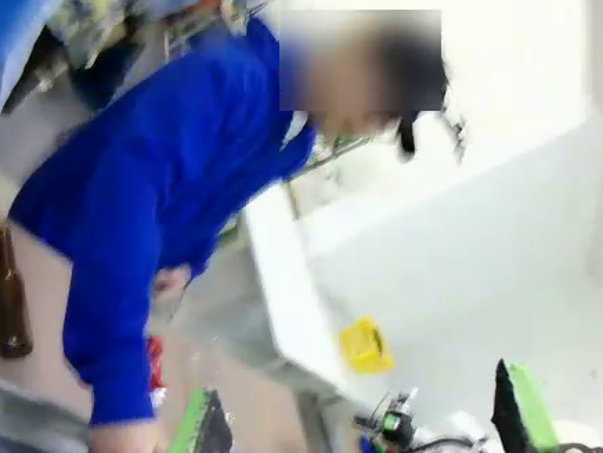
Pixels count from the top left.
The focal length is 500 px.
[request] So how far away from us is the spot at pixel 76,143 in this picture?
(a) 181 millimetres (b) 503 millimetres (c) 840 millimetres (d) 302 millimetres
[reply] c
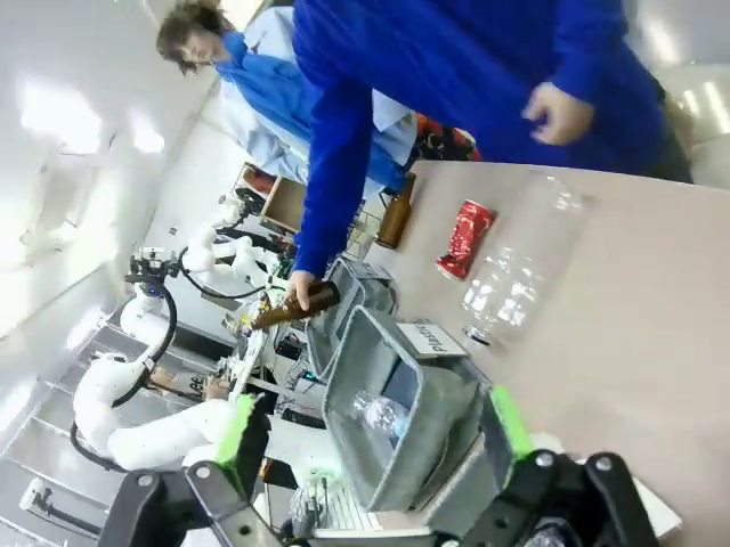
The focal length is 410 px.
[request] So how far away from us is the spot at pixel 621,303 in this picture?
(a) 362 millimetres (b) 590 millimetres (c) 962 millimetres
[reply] a
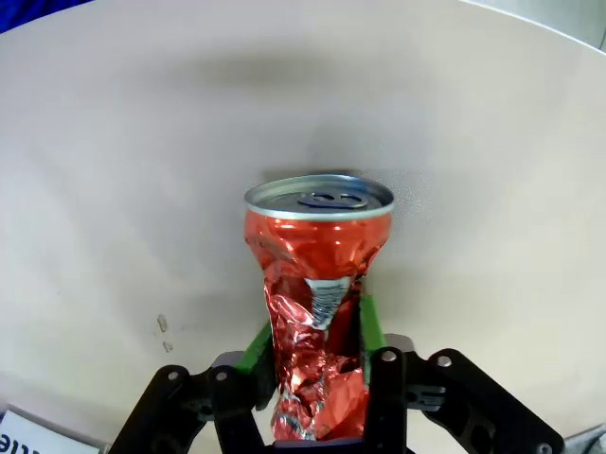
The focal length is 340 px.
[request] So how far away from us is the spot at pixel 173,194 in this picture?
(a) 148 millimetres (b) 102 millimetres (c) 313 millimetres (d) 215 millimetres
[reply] a
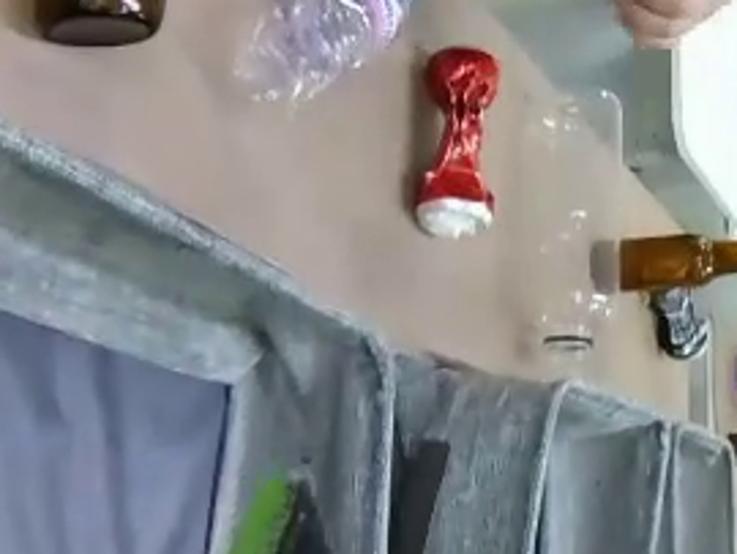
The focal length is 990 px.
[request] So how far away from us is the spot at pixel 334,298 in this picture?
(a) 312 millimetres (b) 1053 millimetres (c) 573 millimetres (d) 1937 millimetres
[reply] c
